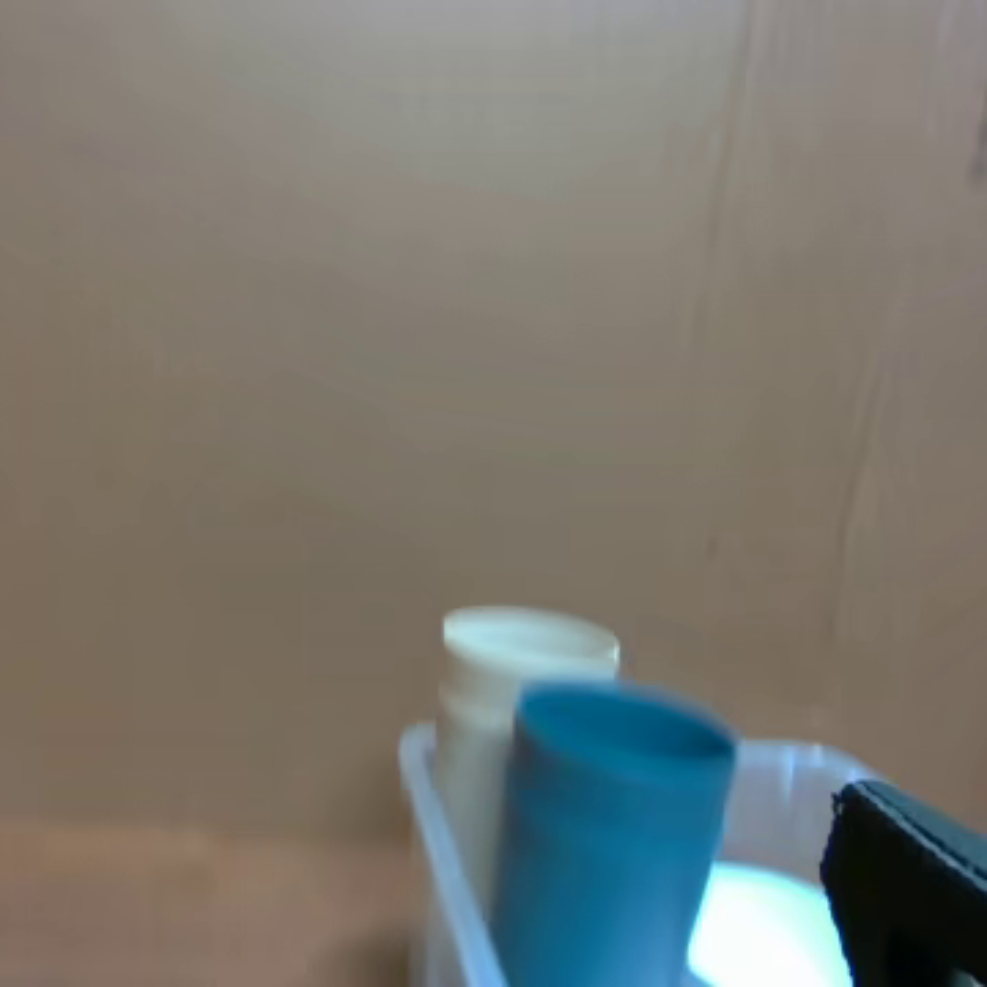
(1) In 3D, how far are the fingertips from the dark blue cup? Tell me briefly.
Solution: Close to 27.1 centimeters.
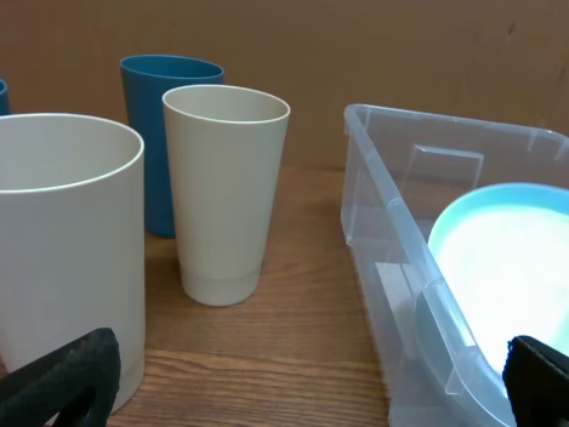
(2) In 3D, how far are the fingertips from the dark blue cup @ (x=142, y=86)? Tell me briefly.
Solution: Close to 29.5 centimeters.
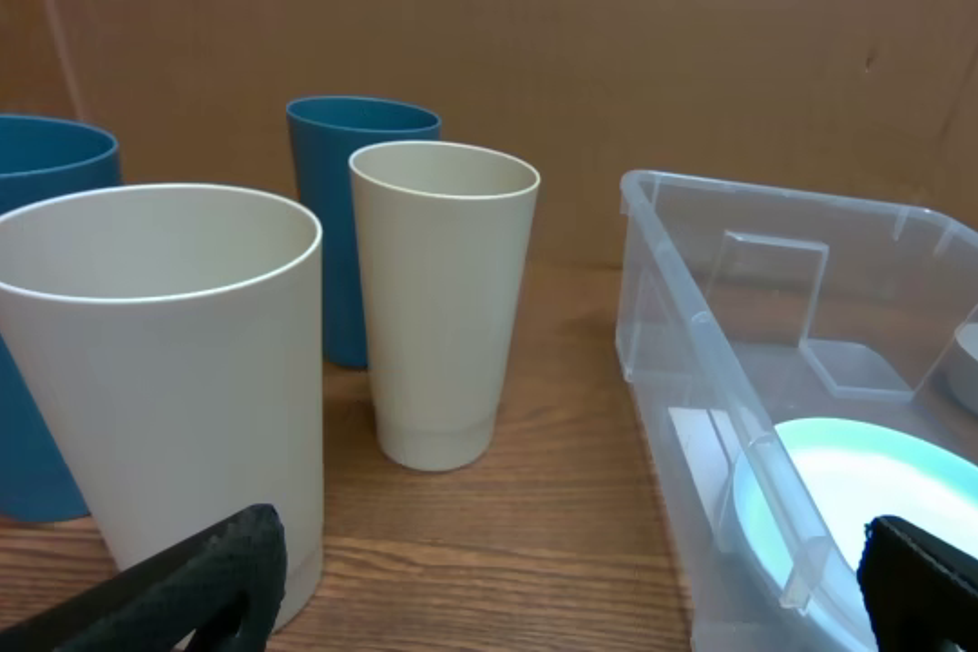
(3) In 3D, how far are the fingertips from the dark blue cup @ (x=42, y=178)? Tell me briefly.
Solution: Close to 23.6 centimeters.
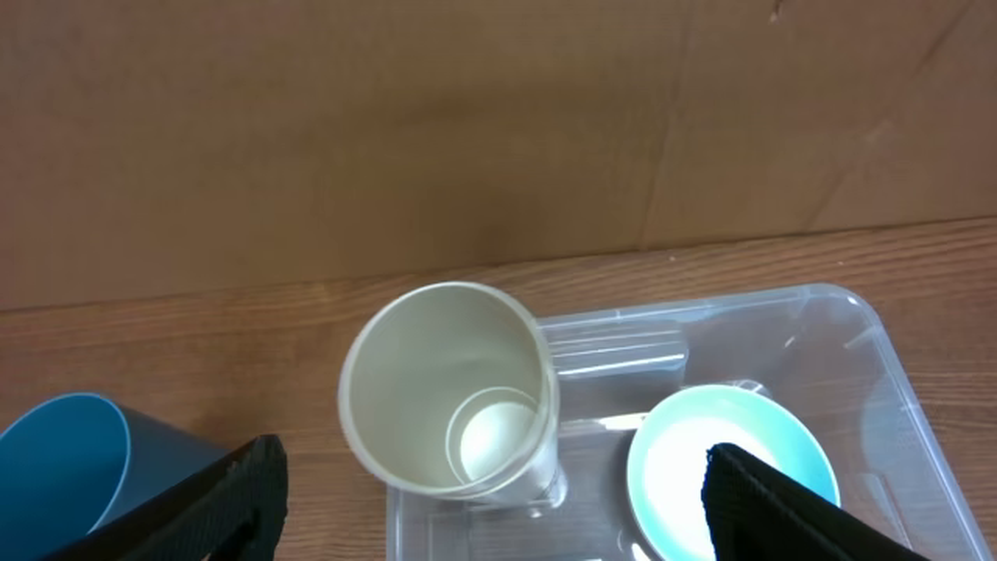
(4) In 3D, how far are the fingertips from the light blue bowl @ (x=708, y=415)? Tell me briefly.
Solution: Close to 29.2 centimeters.
